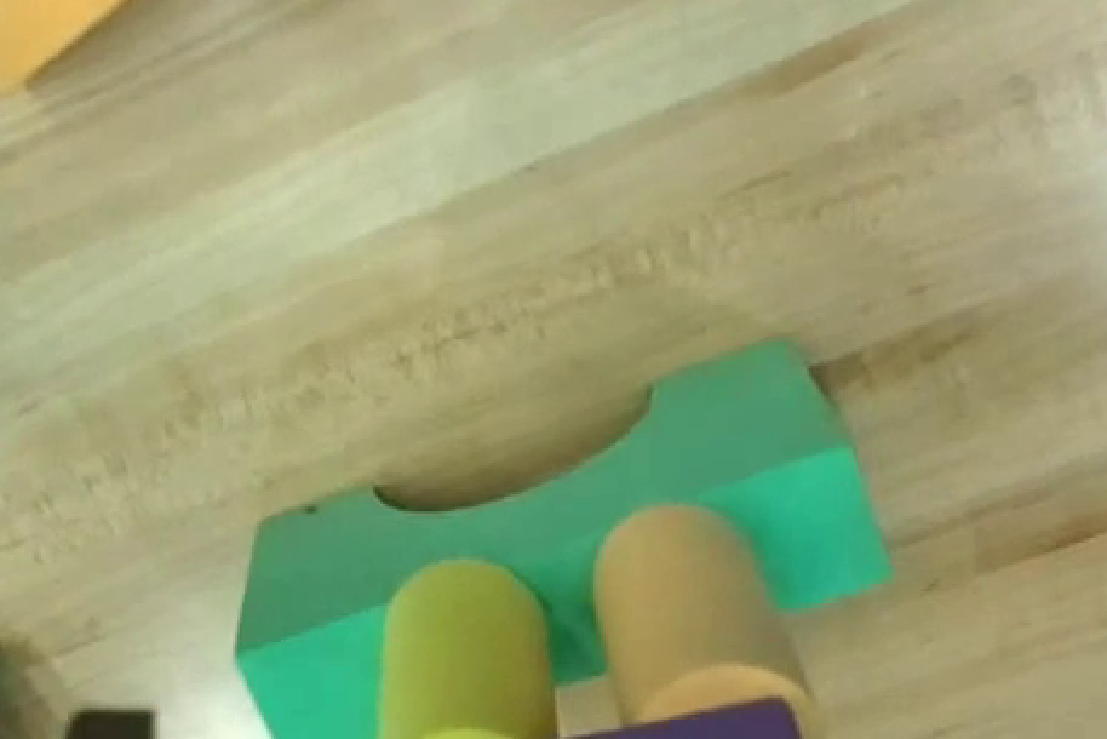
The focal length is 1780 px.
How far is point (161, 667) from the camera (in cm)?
52.1
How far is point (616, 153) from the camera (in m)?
0.45
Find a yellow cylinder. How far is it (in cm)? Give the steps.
Location: (466, 701)
Endpoints: (379, 702), (553, 702)
Span in pixels = 553 - 379 = 174 px
Real span ≈ 3.6 cm
Distance from the camera = focal length * real span / span in pixels = 1780 * 3.6 / 174 = 36.8 cm
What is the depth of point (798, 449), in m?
0.41
